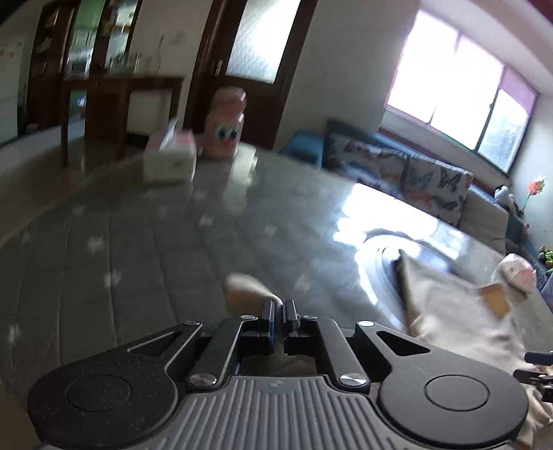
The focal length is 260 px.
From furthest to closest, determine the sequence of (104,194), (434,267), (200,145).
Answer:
(200,145) > (434,267) > (104,194)

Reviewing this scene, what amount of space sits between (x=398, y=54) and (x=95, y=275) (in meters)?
2.25

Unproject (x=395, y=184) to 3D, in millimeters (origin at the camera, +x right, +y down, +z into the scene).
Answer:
(865, -437, 1731)

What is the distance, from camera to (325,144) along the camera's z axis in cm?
174.6

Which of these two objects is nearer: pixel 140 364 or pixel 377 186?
pixel 140 364

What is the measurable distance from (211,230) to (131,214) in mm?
112

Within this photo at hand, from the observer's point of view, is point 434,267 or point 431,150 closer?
point 434,267

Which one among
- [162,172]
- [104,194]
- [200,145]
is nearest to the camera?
[104,194]

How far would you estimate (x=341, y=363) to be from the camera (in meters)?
0.07

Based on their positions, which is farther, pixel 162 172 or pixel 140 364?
pixel 162 172

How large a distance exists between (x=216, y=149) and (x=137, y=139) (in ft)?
7.03

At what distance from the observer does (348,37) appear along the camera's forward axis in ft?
4.73

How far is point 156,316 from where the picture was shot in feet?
0.65

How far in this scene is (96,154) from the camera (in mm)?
1838

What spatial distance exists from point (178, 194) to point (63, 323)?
0.846ft

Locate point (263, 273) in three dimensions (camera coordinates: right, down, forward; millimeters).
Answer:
(-16, 32, 280)

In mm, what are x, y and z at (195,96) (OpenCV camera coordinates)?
(-725, -1287, 1903)

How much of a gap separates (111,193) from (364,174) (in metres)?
1.58

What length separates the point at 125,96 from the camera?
1.24m

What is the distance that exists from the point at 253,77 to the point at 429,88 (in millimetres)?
1839

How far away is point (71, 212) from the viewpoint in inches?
10.32

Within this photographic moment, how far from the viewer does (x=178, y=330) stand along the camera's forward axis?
0.311 ft

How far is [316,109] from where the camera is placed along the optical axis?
5.917 ft
